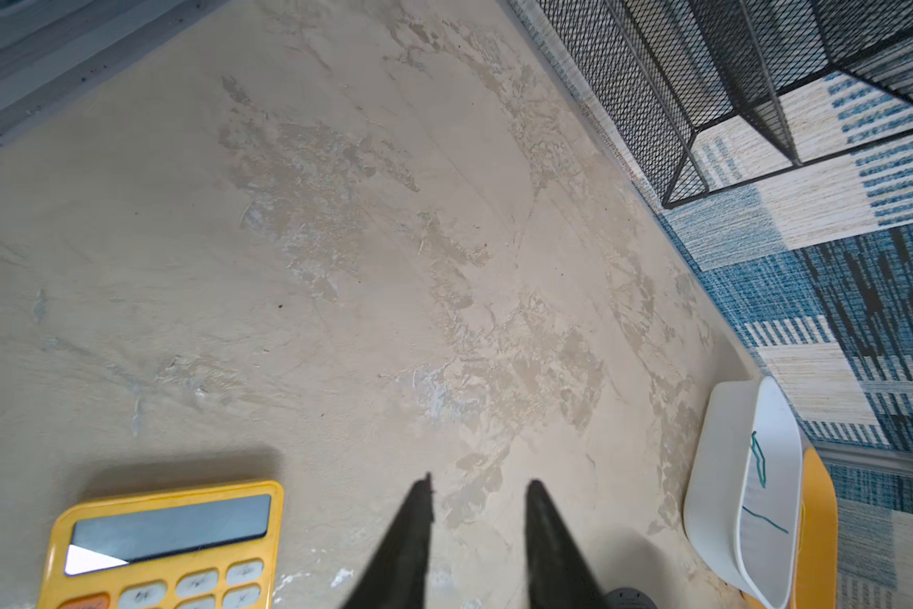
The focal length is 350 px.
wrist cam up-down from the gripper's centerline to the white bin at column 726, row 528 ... Down: 29 cm
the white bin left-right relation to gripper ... Right
